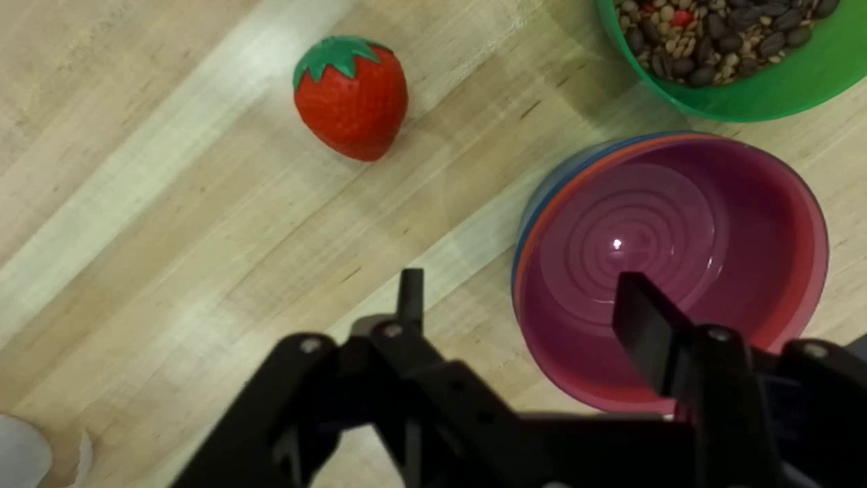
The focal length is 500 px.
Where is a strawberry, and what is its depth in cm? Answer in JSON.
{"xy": [353, 102], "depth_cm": 18.4}
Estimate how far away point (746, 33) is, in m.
0.21
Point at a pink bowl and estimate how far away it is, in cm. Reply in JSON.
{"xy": [609, 224], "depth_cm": 23.9}
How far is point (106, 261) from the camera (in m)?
0.25
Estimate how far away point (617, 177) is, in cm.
22.8
